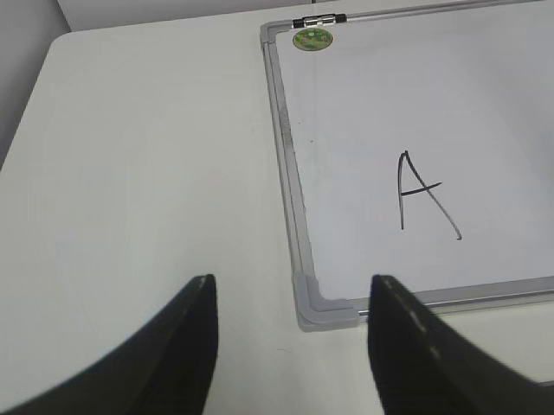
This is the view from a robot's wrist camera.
(1) Estimate the distance from the camera to the spot at pixel [413, 316]. Reply in plain English.
Solution: The spot at pixel [413, 316] has a depth from the camera of 0.092 metres.
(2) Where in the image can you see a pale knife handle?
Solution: This image doesn't seem to have a pale knife handle in it.
(3) What depth does the camera see the desk at [147, 173] at? Reply in plain English.
Solution: Seen from the camera, the desk at [147, 173] lies at a depth of 0.458 metres.
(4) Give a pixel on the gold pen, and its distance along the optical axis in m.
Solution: I can't answer that: there isn't a gold pen in the photo.
